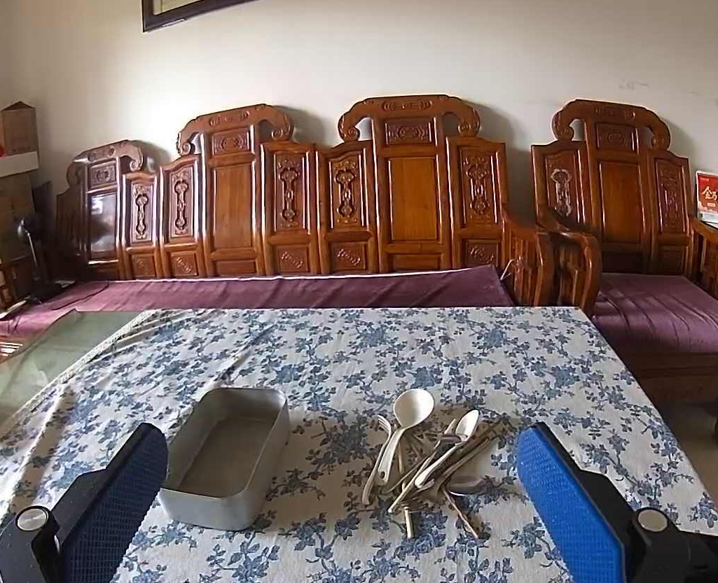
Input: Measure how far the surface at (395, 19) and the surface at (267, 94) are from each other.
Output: 0.59 meters
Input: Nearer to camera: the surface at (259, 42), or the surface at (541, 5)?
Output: the surface at (541, 5)
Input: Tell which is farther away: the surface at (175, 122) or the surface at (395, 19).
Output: the surface at (175, 122)
